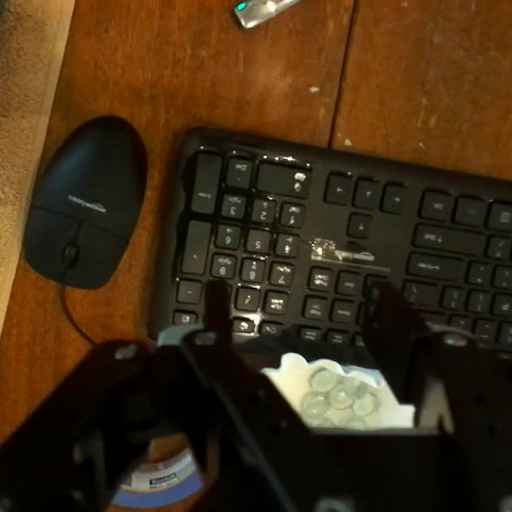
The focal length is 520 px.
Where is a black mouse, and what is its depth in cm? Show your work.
Location: (92, 183)
Endpoints: (56, 281), (118, 117)
Size in the image = sqrt((118 - 56)**2 + (281 - 117)**2) = 175 px
Physical size ~ 10.5 cm
Distance = focal length * physical size / size in the image = 520 * 10.5 / 175 = 31.2 cm
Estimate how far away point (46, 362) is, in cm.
34.6
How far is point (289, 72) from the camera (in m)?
0.321
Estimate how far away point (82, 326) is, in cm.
34.3
